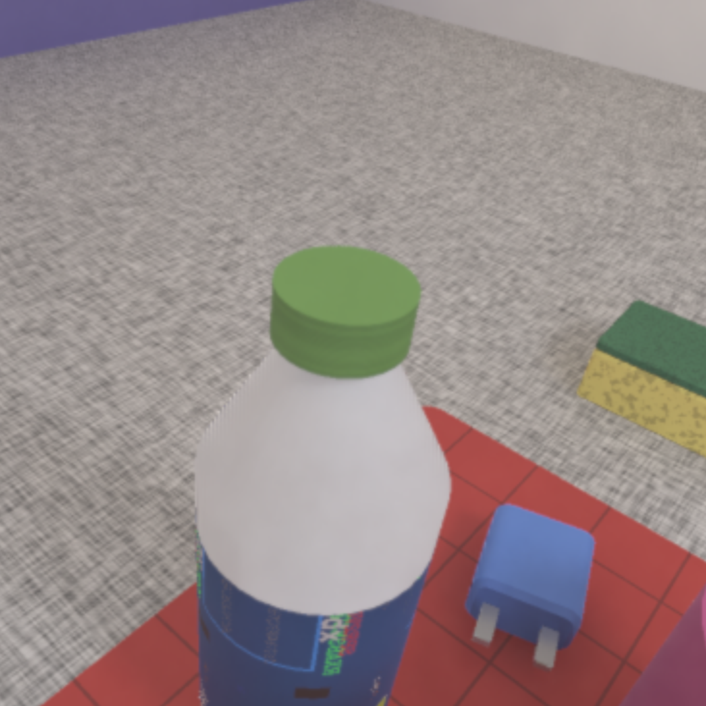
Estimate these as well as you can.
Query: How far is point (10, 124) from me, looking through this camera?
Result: Roughly 629mm.
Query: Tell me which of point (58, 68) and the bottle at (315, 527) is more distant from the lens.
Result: Farther: point (58, 68)
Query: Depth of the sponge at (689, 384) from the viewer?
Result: Roughly 371mm.
